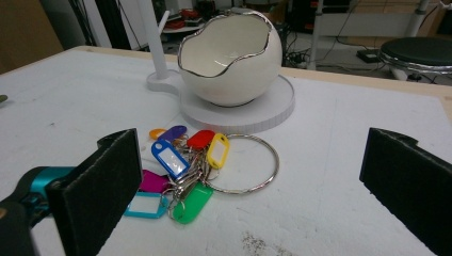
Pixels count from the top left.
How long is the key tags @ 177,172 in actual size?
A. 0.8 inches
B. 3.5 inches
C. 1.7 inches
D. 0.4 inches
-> C
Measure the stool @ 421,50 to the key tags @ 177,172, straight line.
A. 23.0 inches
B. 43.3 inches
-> B
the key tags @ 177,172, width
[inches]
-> 0.8 inches
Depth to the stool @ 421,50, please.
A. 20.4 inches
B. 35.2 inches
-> B
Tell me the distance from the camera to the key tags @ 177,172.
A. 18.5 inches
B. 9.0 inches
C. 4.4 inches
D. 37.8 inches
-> B
